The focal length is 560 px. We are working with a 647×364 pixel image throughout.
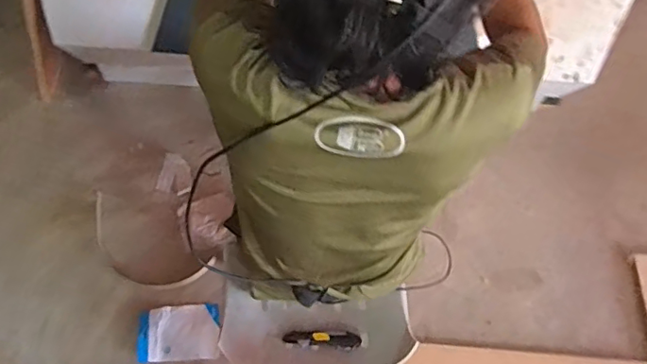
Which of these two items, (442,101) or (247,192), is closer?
(442,101)

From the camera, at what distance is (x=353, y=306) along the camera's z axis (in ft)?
3.82

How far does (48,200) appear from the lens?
1.66 m

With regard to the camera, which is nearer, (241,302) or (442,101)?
(442,101)

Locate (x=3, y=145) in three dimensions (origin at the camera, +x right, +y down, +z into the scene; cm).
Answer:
(-101.4, -11.6, 170.7)

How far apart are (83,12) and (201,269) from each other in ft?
2.43

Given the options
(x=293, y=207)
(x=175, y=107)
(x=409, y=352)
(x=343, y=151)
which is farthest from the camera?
(x=175, y=107)

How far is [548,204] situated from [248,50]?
1.28m

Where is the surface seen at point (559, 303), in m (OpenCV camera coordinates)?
(0.662, 0.347, 1.595)

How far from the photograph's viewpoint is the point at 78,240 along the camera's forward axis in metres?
1.59

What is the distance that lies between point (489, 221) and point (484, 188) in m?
0.10

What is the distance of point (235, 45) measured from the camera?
2.020ft

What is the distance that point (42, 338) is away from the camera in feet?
4.92

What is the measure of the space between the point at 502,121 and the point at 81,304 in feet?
4.31

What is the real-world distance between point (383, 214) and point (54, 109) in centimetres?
138.4

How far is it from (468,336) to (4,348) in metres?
1.29

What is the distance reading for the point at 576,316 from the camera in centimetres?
158.6

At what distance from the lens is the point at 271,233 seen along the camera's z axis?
0.82 metres

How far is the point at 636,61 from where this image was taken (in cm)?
200.9

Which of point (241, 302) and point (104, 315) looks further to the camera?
point (104, 315)

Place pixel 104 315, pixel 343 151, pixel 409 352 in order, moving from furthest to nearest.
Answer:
pixel 104 315 → pixel 409 352 → pixel 343 151

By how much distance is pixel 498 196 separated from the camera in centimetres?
164.0

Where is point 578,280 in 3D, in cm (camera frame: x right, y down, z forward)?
(71.8, 28.2, 161.2)
